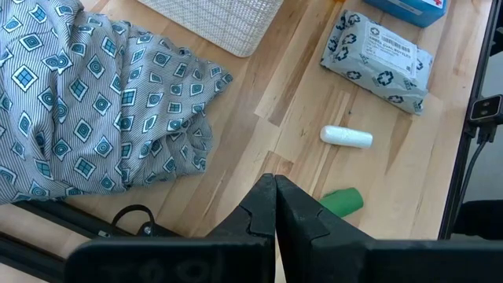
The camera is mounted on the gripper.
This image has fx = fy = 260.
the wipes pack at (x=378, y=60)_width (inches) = 4.3
